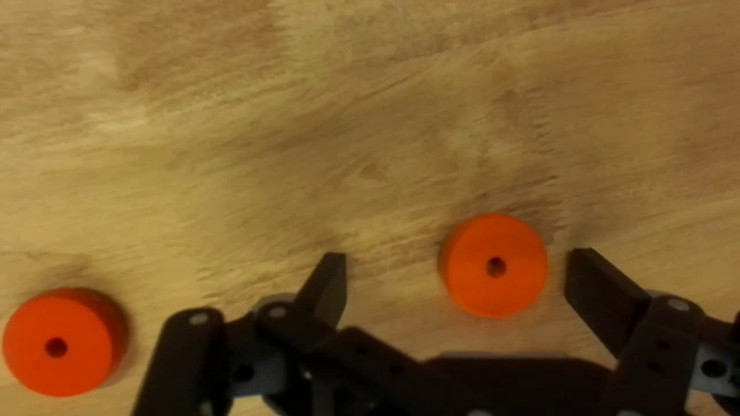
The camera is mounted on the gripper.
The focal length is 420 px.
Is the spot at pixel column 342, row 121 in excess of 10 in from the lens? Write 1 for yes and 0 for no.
0
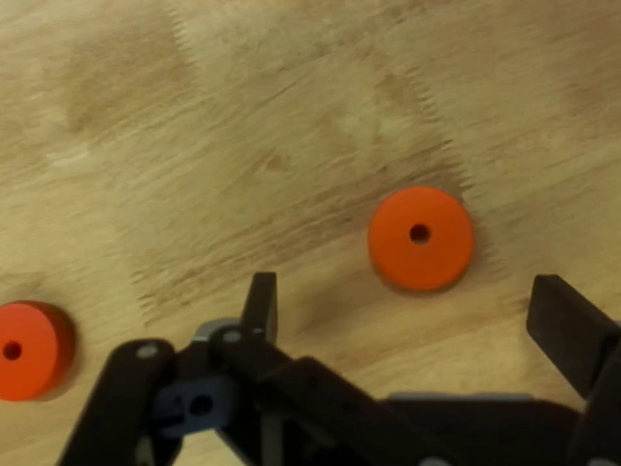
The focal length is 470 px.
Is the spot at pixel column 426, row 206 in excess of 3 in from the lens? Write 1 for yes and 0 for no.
1
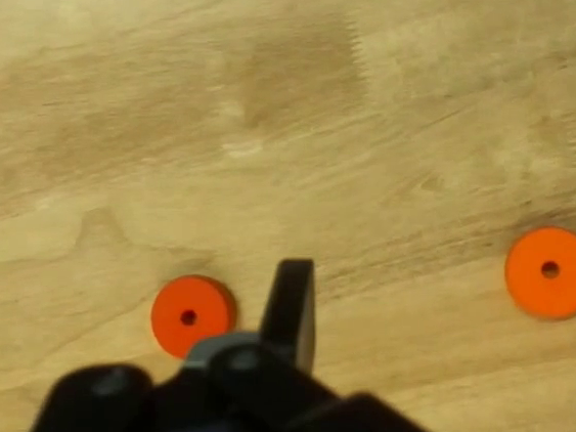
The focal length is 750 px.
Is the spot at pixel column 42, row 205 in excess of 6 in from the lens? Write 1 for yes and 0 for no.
1
